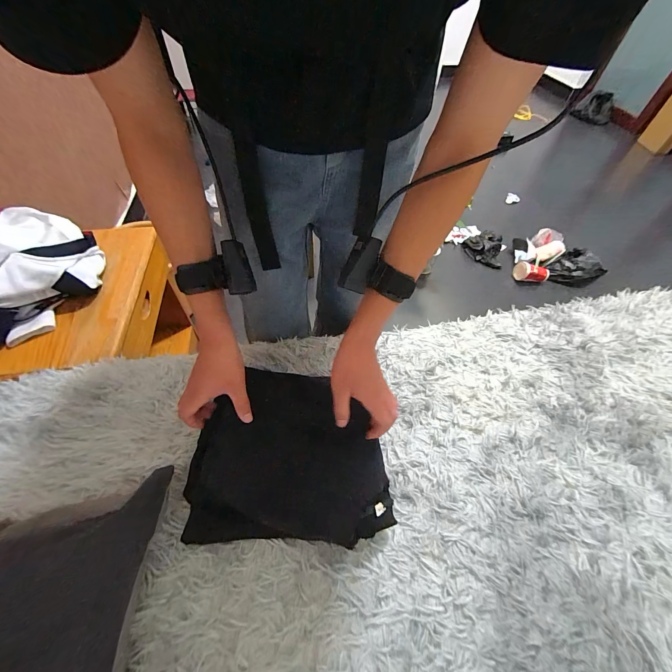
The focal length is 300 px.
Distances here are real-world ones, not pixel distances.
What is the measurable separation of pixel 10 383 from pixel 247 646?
549mm

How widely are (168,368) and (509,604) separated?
61.6 cm

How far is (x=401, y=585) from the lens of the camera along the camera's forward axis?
400 mm

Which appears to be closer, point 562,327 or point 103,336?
point 103,336

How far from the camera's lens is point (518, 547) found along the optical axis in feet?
1.42

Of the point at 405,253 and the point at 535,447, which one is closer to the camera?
the point at 405,253

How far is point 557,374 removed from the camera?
0.61 meters

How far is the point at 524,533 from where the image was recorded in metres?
0.44

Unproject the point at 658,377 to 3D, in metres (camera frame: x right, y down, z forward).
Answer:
(0.642, 0.082, 0.600)

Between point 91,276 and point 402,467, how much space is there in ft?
2.36

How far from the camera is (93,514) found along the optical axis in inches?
16.35

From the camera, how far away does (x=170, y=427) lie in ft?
1.66

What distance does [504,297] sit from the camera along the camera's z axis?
143.4 centimetres

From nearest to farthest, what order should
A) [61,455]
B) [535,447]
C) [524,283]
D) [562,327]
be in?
[61,455] < [535,447] < [562,327] < [524,283]

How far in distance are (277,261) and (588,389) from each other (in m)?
0.64

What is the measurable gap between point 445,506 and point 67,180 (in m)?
1.50

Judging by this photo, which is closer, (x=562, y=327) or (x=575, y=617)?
(x=575, y=617)

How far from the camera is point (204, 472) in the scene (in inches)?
16.18

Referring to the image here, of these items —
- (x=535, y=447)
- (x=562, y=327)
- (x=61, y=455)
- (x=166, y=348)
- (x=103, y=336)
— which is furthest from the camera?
(x=166, y=348)

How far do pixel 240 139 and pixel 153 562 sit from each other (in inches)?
21.82

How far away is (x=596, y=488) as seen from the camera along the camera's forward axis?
1.589 ft

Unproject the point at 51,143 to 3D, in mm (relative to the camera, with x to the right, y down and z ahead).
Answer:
(-949, -640, 1003)

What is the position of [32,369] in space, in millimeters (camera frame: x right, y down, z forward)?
(-531, 59, 526)
